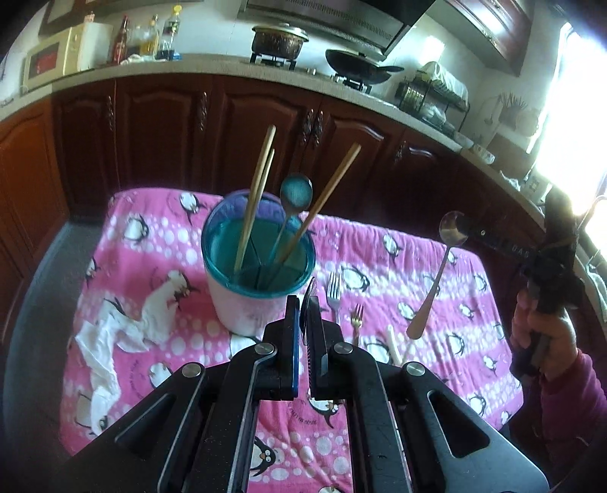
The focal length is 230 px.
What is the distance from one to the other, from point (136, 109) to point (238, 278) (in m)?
0.848

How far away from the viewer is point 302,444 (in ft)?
0.627

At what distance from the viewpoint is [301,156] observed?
89.6 cm

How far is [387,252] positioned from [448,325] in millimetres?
200

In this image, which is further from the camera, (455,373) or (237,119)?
(237,119)

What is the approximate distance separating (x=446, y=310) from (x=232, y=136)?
0.872 meters

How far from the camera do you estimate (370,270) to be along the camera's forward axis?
425 millimetres

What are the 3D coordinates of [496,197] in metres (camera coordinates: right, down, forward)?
(0.874, -0.224, 0.750)

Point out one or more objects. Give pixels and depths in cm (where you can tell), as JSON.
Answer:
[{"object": "gold-handled spoon", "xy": [436, 281]}, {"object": "pink penguin cloth", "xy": [152, 243], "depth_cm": 30.6}, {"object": "silver fork", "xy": [334, 292], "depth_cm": 37.4}, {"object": "small gold fork", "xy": [357, 319], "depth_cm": 34.7}, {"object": "crumpled white tissue", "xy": [114, 334], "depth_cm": 19.4}, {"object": "white utensil handle", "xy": [393, 341], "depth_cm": 32.3}]

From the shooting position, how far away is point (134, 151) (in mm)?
709

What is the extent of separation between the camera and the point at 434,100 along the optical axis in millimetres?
1074

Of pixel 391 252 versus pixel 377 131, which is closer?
pixel 391 252

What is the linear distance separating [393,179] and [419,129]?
28.4 centimetres

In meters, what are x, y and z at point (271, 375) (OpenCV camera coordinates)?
(-0.010, 0.044, 0.071)

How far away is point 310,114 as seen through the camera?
776 millimetres

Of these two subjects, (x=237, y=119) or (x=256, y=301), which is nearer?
(x=256, y=301)

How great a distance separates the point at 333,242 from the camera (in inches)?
16.31

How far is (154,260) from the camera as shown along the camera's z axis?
29.6 cm
